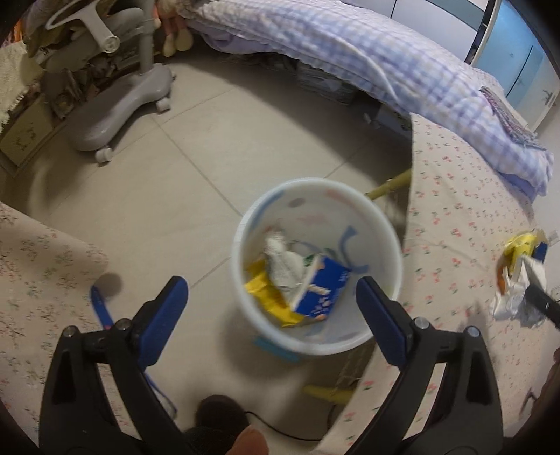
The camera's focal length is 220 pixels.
### Let me know the depth of pixel (237, 233). (in inches) Use a full sentence.
Measured from the camera, pixel (237, 233) is 7.8 inches away.

### Tell me how far it is between pixel (165, 264) and pixel (237, 233). (in inches) Use a full sentence.
As the crow flies, pixel (165, 264) to pixel (237, 233) is 15.0 inches.

### Tell me the distance from the viewpoint to pixel (181, 99). (in inches) Use a full sentence.
The estimated depth of pixel (181, 99) from the camera is 30.6 inches.

